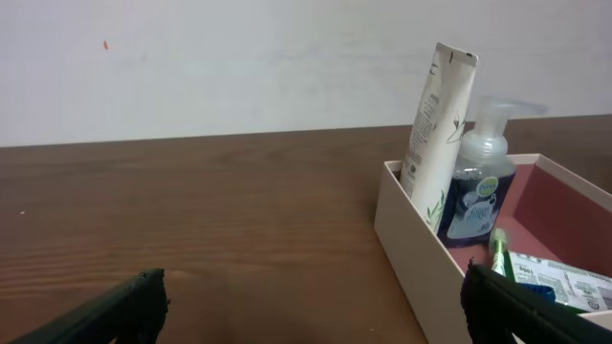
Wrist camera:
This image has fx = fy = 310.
### Figure out whether the point at (198, 329) or the point at (85, 317) is nearer the camera. Tell me briefly.
Closer: the point at (85, 317)

### Figure out whether the point at (555, 279) or the point at (590, 23) is nearer the camera. Tell me briefly.
Closer: the point at (555, 279)

### Figure out whether the point at (264, 66) or the point at (288, 287) is nearer the camera. Tell me briefly.
Closer: the point at (288, 287)

### Could you estimate how far the point at (432, 298) is from the camera? Report lengths in cm. Answer in a sentence.
The point at (432, 298) sits about 24.0 cm away.

